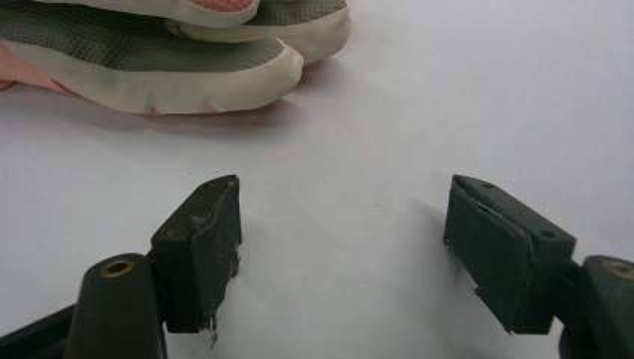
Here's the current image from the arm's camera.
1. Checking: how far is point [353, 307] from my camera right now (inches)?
4.3
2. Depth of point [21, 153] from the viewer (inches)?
5.3
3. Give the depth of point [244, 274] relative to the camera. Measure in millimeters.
114
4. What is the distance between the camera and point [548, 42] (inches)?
7.2
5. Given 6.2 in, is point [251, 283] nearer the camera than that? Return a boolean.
true
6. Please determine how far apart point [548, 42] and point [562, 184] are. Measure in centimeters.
9.6
